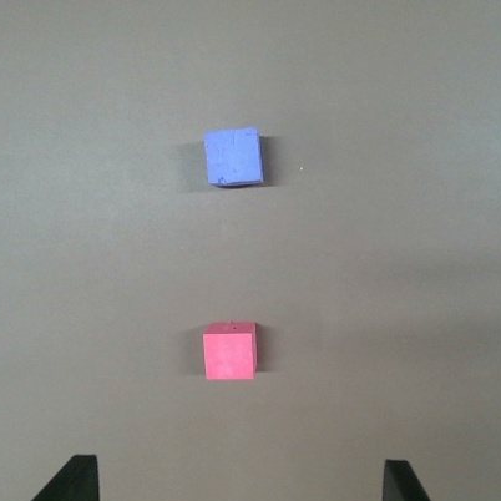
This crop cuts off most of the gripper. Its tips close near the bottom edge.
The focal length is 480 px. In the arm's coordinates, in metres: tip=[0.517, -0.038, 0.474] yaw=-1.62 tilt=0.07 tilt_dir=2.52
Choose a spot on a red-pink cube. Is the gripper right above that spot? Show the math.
Red-pink cube: at (231, 342)
Going straight down, the gripper lands at: (277, 298)
Error right in the picture ≈ -0.057 m
Error up in the picture ≈ -0.045 m
Picture right, in the arm's axes = (cos(yaw), sin(yaw)) = (cos(-1.62), sin(-1.62)) = (-0.049, -0.999)
Picture up, in the arm's axes = (-sin(yaw), cos(yaw)) = (0.999, -0.049)
Move = error right × picture right + error up × picture up = -0.057 × (-0.049, -0.999) + (-0.045) × (0.999, -0.049) = (-0.042, 0.059) m
Goal = tip + move = (0.517, -0.038) + (-0.042, 0.059) = (0.475, 0.021) m
Length of the move = √((-0.042)² + 0.059²) = 0.072 m
Lined up (within 0.02 m)? 0.072 ≥ 0.02, so no
